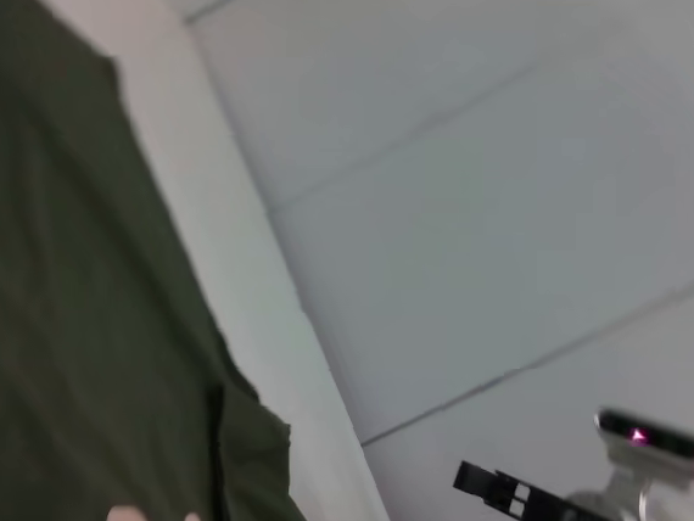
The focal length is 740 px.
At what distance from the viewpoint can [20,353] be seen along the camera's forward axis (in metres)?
0.332

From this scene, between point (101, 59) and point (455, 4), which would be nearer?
point (101, 59)

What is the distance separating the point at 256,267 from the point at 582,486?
1.538ft

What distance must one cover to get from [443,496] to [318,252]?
37.5 cm

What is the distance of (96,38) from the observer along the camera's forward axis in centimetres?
72.8

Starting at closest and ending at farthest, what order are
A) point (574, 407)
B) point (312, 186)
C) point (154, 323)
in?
point (154, 323) < point (574, 407) < point (312, 186)

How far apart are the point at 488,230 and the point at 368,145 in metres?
0.223

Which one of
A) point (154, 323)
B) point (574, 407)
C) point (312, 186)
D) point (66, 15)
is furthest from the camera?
point (312, 186)

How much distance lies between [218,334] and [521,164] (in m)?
0.571

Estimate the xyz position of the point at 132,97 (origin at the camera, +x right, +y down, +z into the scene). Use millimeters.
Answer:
(-209, -158, 733)

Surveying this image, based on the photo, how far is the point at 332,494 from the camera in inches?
28.34

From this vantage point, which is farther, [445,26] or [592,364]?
[445,26]

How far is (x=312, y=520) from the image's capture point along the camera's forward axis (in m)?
0.626

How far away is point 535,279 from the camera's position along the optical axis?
3.184 feet

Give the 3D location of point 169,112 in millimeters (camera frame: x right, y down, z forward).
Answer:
(-201, -168, 851)

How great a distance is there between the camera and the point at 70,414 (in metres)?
0.344

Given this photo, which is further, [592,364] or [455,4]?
[455,4]

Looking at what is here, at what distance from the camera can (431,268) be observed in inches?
39.91

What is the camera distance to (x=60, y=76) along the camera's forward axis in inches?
22.33

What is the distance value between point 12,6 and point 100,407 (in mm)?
329

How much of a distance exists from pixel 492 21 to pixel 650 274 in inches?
16.99

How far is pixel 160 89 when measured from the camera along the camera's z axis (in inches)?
33.87

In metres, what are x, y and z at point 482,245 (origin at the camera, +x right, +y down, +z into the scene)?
(0.184, -0.021, 1.002)
